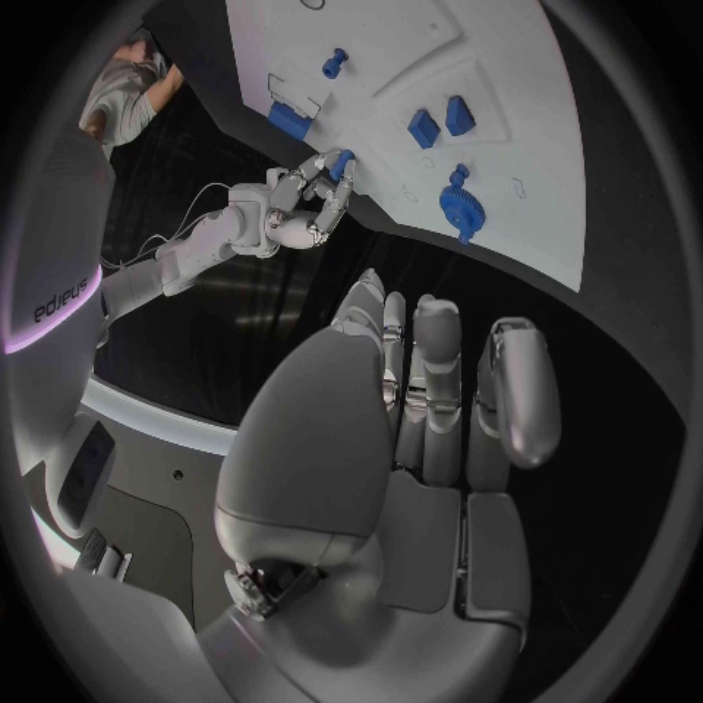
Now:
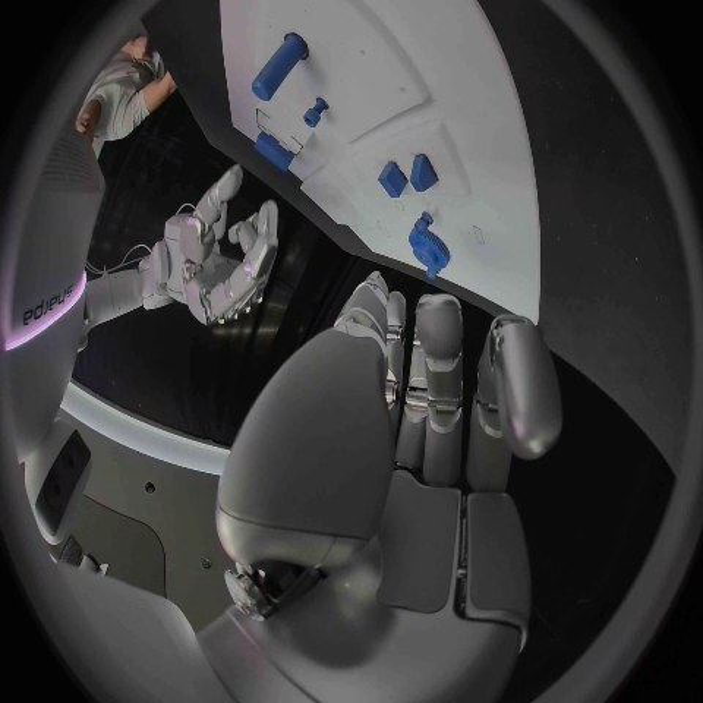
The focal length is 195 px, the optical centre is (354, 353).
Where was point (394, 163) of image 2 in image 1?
[425, 110]
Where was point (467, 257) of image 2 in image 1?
[505, 215]
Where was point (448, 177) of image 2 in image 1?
[487, 120]
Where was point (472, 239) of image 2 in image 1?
[510, 194]
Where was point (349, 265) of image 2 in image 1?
[370, 243]
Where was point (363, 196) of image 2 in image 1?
[388, 158]
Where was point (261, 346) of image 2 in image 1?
[283, 332]
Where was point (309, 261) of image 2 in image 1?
[329, 242]
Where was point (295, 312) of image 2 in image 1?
[316, 295]
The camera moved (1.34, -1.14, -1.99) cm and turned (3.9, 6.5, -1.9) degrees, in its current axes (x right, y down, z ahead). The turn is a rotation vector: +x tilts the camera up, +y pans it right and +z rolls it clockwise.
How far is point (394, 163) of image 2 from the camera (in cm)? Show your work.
In image 1: (425, 110)
Lens distortion: too large to triangulate
Depth by eye ≈ 14.2 cm
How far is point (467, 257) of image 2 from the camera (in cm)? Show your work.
In image 1: (505, 215)
Lens distortion: too large to triangulate
Depth by eye ≈ 20.0 cm
